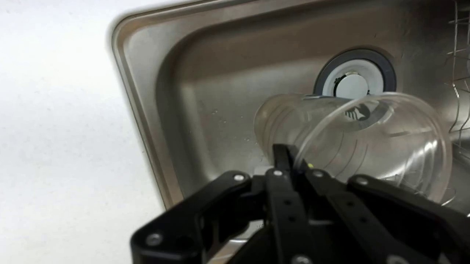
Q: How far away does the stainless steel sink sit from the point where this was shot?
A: The camera depth at the stainless steel sink is 531 mm.
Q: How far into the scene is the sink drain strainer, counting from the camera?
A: In camera coordinates, the sink drain strainer has a depth of 604 mm.
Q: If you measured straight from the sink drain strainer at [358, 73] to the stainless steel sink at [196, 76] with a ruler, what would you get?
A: The actual distance between the sink drain strainer at [358, 73] and the stainless steel sink at [196, 76] is close to 360 mm.
